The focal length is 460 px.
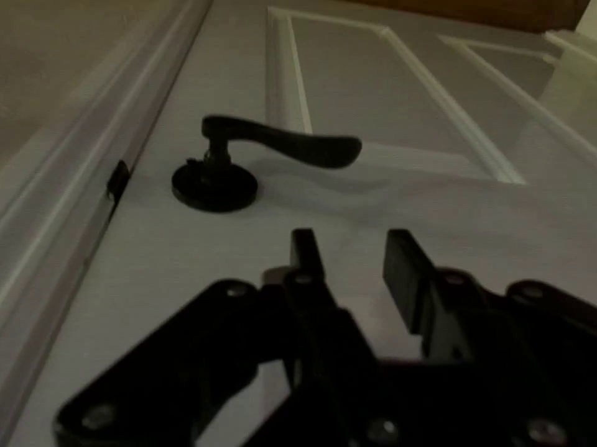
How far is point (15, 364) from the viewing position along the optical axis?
18.9 centimetres

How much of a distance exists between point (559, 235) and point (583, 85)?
427 mm

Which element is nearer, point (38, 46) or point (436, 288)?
point (436, 288)

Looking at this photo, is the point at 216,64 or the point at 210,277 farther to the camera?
the point at 216,64

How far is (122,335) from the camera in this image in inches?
8.19

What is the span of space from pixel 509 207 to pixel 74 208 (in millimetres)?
309

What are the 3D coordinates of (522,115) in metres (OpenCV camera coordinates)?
(0.248, -0.121, 0.526)

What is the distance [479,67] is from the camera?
2.121 feet

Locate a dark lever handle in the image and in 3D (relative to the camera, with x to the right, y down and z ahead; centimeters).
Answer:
(300, 146), at (0.1, -4.7, 27.7)

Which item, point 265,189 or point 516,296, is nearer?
point 516,296

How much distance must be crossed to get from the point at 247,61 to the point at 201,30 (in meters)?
0.114

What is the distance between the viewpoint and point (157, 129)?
0.365 m

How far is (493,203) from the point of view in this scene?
0.359 metres

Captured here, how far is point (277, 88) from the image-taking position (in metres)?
0.476

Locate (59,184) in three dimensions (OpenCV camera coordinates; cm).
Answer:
(-15.3, -2.5, 28.3)

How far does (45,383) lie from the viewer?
0.186 meters

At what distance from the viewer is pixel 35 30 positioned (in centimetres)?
51.2

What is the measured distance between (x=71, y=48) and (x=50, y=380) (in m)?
0.428
